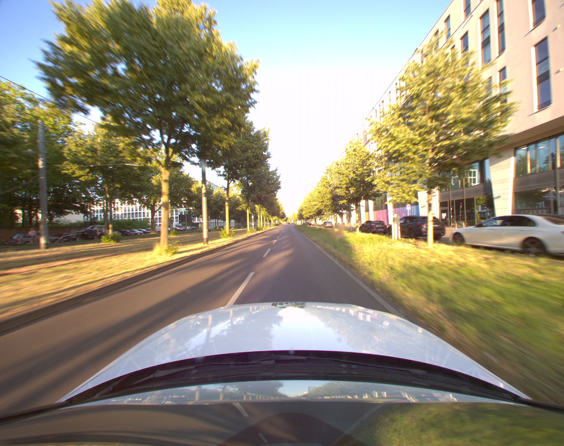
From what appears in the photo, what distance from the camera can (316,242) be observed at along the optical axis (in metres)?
15.0

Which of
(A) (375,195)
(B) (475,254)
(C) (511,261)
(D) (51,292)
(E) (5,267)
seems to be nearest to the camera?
(D) (51,292)

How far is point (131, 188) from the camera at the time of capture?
21.7 m

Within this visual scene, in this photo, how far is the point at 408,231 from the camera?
14.5 meters

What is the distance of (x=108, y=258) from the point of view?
31.8ft

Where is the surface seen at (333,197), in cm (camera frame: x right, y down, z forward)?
(648, -330, 2859)

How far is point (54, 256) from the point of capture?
1077 centimetres

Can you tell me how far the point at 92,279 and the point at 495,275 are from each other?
32.3 feet

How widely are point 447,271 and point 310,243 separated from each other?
9.79 m

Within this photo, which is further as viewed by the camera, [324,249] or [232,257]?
[324,249]

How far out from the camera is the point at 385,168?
10.7 meters

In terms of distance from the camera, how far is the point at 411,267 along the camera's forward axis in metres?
5.84

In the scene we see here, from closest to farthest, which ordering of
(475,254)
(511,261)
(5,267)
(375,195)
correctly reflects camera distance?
(511,261) → (475,254) → (5,267) → (375,195)

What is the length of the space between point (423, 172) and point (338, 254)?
199 inches

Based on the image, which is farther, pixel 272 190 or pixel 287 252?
pixel 272 190

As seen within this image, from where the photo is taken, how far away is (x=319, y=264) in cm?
737

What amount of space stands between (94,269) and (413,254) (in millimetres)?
11260

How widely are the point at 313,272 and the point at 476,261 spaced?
4.60 meters

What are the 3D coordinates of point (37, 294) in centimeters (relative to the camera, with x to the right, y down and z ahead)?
(-515, 149, 438)

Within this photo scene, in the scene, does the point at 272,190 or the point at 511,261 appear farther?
the point at 272,190

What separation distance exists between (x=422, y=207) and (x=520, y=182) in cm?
1285

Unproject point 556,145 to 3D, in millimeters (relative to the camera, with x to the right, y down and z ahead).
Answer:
(19460, -5382, 15153)

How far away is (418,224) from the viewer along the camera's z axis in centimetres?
1361
